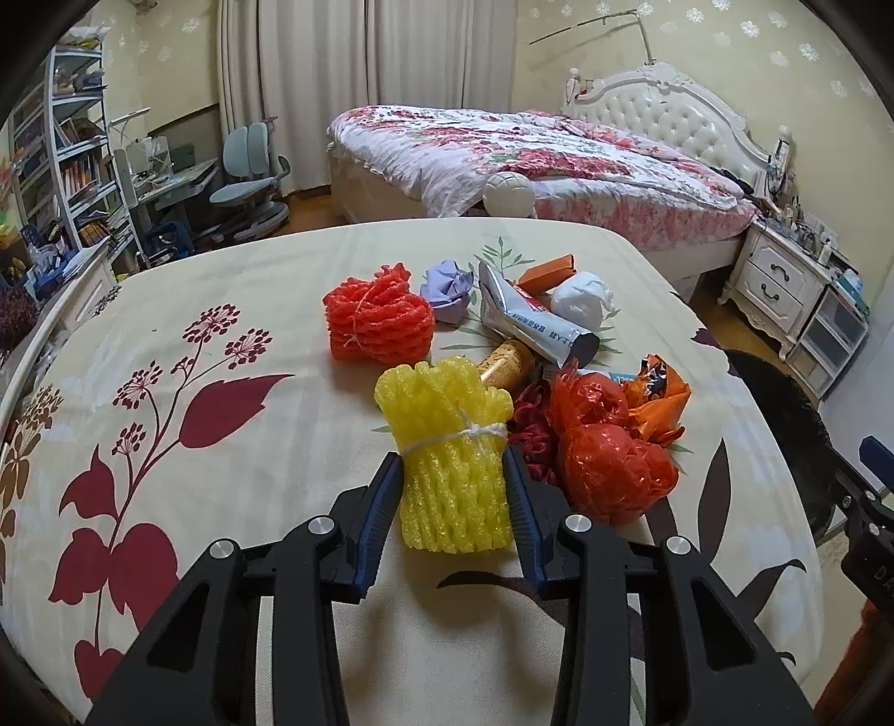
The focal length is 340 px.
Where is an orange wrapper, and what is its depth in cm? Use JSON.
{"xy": [659, 402], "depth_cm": 14.4}
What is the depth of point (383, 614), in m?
0.111
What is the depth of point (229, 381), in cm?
19.5
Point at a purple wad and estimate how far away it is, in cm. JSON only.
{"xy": [447, 285], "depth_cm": 24.0}
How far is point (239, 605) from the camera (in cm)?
5.1
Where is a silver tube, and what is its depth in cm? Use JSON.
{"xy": [530, 324], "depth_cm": 17.3}
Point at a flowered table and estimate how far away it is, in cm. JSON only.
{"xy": [224, 503], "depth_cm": 13.8}
